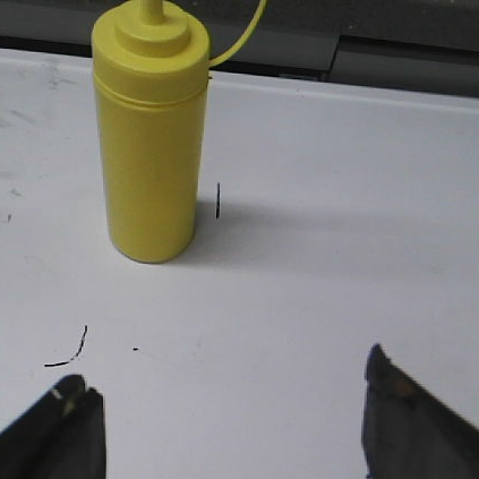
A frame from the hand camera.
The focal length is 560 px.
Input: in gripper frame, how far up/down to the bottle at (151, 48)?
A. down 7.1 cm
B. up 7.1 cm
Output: B
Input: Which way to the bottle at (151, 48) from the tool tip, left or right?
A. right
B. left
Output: B
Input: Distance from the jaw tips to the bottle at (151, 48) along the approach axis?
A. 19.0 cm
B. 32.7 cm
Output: A
